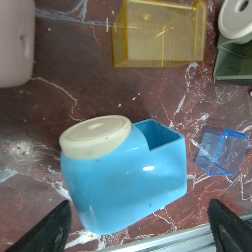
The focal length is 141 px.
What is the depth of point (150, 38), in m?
0.086
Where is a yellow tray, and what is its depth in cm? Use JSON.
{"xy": [159, 35], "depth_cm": 8.7}
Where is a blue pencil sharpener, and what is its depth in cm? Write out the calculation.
Position in the image: (124, 174)
Opposite edges: (68, 188), (185, 144)
Apparent size = sqrt((185 - 68)**2 + (188 - 144)**2) = 125 px
Real size ~ 8.1 cm
Depth = focal length * real size / apparent size = 141 * 8.1 / 125 = 9.1 cm
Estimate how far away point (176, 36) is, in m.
0.091
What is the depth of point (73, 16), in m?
0.103
